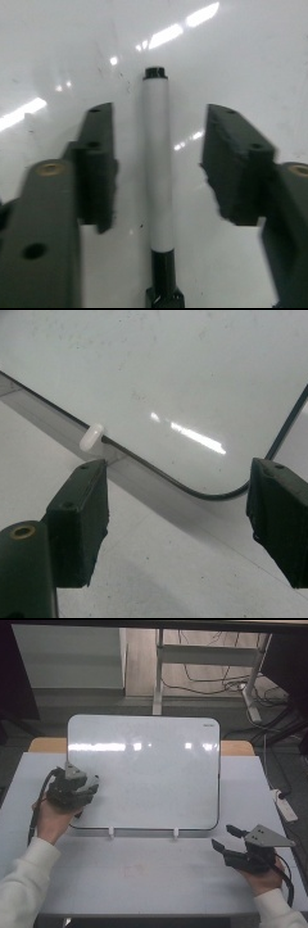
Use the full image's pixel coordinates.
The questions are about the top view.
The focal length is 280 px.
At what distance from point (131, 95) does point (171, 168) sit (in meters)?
0.036

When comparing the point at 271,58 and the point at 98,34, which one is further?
the point at 271,58

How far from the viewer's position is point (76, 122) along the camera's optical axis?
11.1 cm

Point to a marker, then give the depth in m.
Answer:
(157,160), 0.115 m

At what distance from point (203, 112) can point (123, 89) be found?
0.124 ft

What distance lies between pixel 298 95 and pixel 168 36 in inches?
2.83

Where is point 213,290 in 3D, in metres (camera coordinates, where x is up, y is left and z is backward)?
(-0.067, -0.029, -0.137)

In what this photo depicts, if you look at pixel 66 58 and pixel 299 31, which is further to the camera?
pixel 299 31

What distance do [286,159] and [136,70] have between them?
8.8 centimetres

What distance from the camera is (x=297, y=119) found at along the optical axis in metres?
0.142

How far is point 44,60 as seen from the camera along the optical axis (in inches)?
4.16

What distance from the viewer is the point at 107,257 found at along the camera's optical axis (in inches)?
4.70

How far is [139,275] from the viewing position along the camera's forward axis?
0.124 meters

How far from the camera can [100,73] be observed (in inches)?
4.43

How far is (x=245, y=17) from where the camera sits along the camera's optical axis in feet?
0.423

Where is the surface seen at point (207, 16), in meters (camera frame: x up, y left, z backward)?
(0.061, -0.023, -0.123)

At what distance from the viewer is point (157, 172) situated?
11.6cm

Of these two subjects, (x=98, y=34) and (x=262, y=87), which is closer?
(x=98, y=34)
